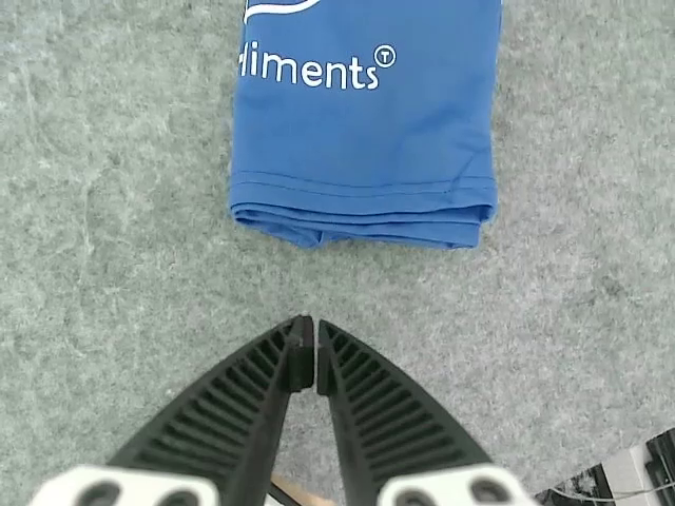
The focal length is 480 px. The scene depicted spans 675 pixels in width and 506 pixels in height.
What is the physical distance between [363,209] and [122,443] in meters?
0.177

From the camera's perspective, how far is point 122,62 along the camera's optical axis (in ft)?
0.867

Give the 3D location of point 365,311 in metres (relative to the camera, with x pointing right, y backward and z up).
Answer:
(0.019, -0.278, -0.037)

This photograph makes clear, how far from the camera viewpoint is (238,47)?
10.82 inches

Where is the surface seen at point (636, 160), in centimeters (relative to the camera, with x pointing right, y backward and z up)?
(19.9, -31.5, 5.7)

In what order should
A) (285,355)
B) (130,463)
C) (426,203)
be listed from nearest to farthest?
(130,463), (285,355), (426,203)

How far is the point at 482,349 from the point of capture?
0.946ft

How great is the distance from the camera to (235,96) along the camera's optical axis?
0.248 m

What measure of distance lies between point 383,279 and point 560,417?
139mm

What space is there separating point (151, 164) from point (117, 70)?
0.055 m

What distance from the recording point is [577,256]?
30.3cm

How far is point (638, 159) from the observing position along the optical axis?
31.5cm

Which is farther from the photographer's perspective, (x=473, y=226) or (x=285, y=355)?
(x=473, y=226)

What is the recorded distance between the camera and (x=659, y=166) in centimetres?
31.7

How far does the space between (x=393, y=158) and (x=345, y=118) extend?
33 mm

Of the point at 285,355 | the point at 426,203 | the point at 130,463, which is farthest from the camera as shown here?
the point at 426,203

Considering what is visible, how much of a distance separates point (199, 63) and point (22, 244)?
0.135 meters

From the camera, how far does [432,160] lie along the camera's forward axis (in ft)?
0.834

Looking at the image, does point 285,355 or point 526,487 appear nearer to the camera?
point 285,355

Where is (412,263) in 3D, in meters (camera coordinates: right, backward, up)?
(0.048, -0.284, -0.009)

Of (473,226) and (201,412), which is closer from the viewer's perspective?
(201,412)

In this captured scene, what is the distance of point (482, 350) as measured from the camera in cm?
28.8

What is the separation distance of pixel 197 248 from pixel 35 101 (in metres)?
0.115
